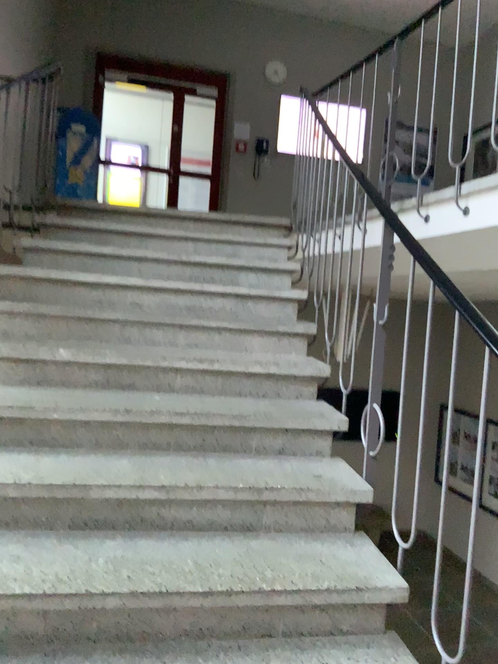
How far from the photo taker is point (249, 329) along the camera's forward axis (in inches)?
105

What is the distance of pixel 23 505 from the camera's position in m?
1.67

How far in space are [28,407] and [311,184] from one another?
2332 mm

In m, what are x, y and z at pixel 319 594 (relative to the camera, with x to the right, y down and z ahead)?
(0.19, 0.73, 1.49)

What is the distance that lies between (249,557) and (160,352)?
1.05 metres

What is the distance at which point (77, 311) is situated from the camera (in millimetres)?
2670

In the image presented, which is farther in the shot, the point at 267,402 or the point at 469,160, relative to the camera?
the point at 469,160

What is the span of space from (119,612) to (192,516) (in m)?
0.38

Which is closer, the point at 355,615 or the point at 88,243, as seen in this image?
the point at 355,615

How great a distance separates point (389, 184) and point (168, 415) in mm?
1809

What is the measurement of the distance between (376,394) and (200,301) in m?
1.24

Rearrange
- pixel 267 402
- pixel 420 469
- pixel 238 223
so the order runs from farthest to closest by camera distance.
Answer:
1. pixel 238 223
2. pixel 267 402
3. pixel 420 469

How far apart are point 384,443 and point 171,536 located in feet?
2.51

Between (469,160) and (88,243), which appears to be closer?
(469,160)

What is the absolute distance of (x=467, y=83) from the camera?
247 cm

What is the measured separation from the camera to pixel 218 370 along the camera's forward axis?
235cm

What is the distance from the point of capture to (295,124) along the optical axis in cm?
394

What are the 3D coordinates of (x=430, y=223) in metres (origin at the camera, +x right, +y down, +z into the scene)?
(0.89, -0.50, 2.71)

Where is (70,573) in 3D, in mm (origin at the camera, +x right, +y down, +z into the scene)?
(-463, 646, 1442)

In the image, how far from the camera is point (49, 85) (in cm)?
351

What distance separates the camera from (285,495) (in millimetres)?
1779

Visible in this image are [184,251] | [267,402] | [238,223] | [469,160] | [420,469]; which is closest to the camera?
[420,469]

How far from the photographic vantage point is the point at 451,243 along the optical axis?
9.18ft
